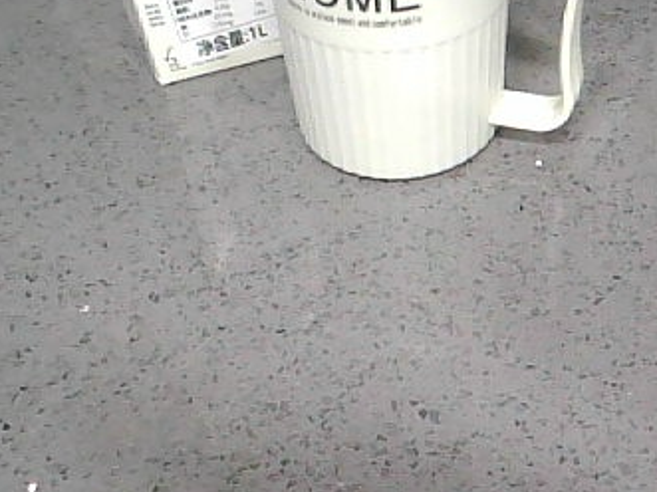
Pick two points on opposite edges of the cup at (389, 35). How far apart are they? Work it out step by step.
Physical size: about 9.6 cm
Opposite edges: (282, 35), (578, 35)
Size in pixels = 578 - 282 = 296 px
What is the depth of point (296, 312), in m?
0.30
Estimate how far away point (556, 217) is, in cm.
33.0
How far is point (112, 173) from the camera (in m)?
0.35
